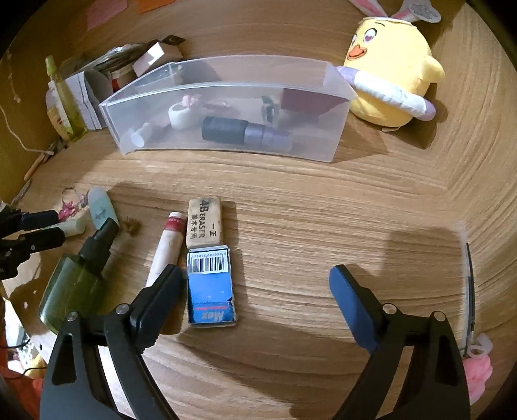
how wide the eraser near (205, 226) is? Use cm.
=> It measures about 2.4 centimeters.
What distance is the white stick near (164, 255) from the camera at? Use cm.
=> It's about 11.5 centimeters away.
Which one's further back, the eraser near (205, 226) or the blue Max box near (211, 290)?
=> The eraser is the farther one.
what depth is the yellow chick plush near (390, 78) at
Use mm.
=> Looks like 144 millimeters.
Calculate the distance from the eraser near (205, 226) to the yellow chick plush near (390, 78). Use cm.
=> I get 24.6 centimeters.
